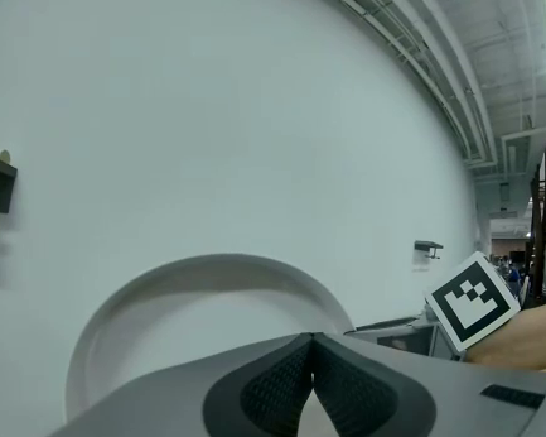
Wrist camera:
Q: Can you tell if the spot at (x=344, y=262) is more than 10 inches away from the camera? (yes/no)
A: Yes
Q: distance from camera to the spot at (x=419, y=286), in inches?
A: 35.9 inches
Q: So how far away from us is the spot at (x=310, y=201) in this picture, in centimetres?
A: 58.2 centimetres
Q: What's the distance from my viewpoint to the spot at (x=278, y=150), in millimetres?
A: 547 millimetres
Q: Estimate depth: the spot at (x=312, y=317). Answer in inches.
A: 9.0 inches
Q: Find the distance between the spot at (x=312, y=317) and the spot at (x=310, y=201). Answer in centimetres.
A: 40.5 centimetres
